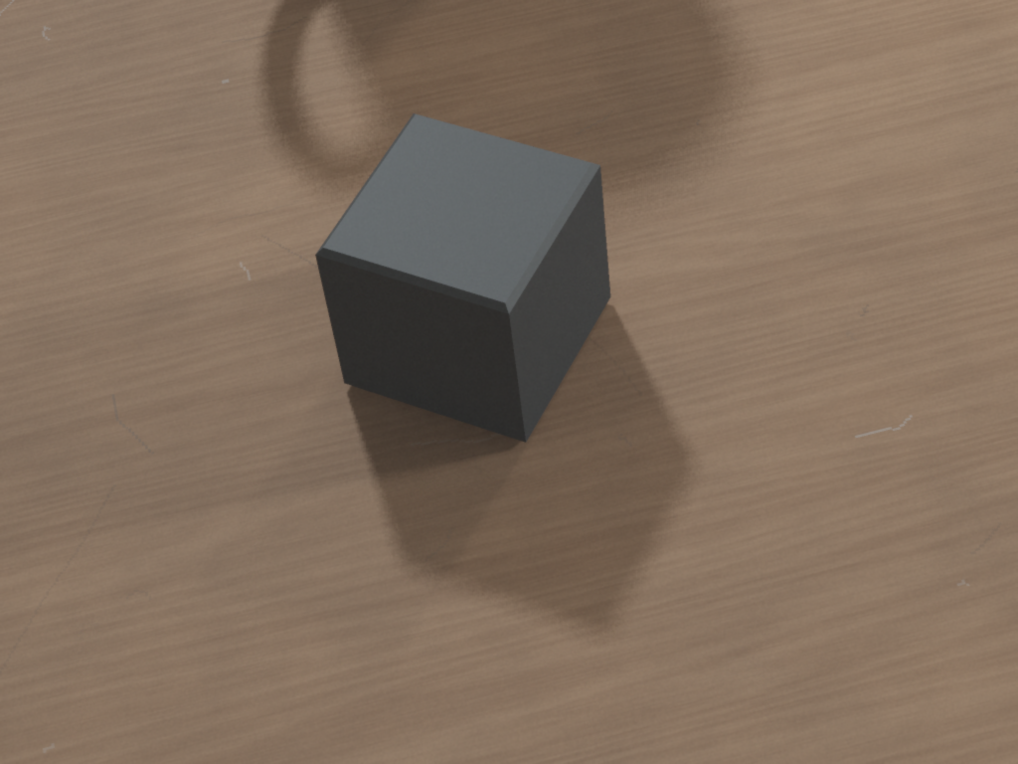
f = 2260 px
Along the viewing direction, how far away is the block at (467, 275), in cm? Write numbers in words. -> forty-nine centimetres
what depth is the surface at (813, 501) at
Measure in cm. Write numbers in words. -> fifty centimetres
How much distance separates the camera from the surface at (472, 212), in cm? Write numbers in words. -> fifty centimetres
Is the surface at (370, 77) or is the surface at (460, 291) the farther one from the camera? -> the surface at (370, 77)
The surface at (609, 188) — depth, in cm? Write numbers in words. -> fifty-seven centimetres
depth from camera for the surface at (303, 646)
Measure in cm. Write numbers in words. -> forty-nine centimetres
